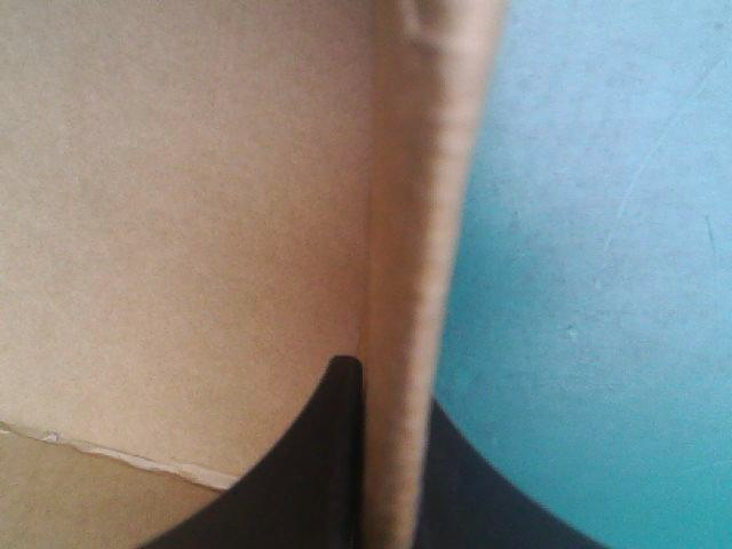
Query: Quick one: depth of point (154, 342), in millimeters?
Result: approximately 179 millimeters
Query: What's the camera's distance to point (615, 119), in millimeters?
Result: approximately 157 millimeters
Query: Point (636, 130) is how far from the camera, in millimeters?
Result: approximately 157 millimeters
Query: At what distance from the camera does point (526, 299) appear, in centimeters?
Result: approximately 17 centimeters
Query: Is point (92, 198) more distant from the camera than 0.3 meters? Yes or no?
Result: no
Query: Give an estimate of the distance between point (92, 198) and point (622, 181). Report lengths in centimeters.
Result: approximately 15 centimeters
